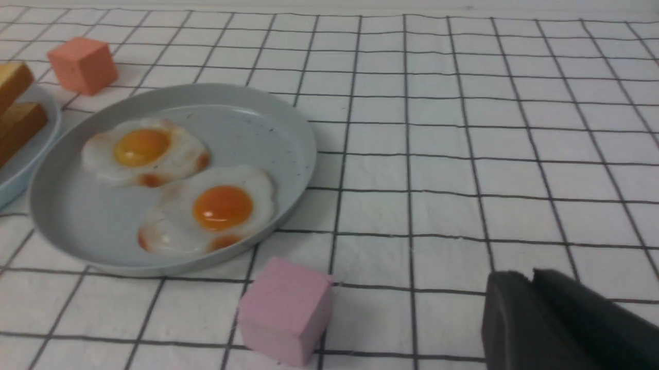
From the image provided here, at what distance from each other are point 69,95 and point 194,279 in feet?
0.811

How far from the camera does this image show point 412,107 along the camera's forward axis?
0.395 metres

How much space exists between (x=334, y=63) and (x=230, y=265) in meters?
0.246

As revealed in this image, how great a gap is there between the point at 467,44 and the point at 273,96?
8.70 inches

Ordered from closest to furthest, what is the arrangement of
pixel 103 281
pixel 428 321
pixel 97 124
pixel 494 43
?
pixel 428 321 < pixel 103 281 < pixel 97 124 < pixel 494 43

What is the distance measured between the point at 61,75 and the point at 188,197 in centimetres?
20.2

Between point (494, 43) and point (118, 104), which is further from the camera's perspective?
point (494, 43)

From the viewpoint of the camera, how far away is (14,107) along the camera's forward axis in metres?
0.365

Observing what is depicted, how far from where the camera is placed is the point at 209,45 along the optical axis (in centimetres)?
47.4

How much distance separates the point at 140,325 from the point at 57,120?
7.54 inches

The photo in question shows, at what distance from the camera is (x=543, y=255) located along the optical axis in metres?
0.281

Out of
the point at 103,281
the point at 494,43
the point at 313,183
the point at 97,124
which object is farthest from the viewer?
the point at 494,43

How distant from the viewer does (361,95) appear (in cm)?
40.8

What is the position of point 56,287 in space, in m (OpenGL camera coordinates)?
(-0.162, -0.054, -0.268)

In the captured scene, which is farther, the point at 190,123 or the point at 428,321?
the point at 190,123

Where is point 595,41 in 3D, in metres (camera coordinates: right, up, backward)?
(0.260, 0.155, -0.477)

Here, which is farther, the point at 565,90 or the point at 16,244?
the point at 565,90

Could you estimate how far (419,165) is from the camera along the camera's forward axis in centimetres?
34.1

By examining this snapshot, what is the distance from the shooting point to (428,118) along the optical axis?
38.2 cm

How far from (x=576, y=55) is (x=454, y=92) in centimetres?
14.6

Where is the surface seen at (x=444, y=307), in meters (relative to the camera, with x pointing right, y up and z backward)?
(0.057, -0.062, -0.256)

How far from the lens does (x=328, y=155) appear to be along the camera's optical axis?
350 millimetres

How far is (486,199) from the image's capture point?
31.6cm
